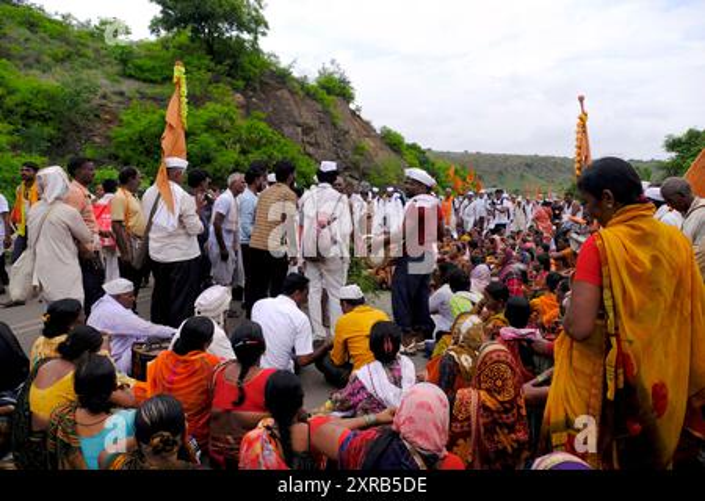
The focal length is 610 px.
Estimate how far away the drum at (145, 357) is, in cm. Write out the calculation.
Opposite edges: (162, 339), (134, 379)
True size ≈ 36.5 cm
Size in the image = √((162 - 134)² + (379 - 339)²) = 49 px
Distance from the camera = focal length · true size / size in the image = 610 · 36.5 / 49 = 454.4 cm
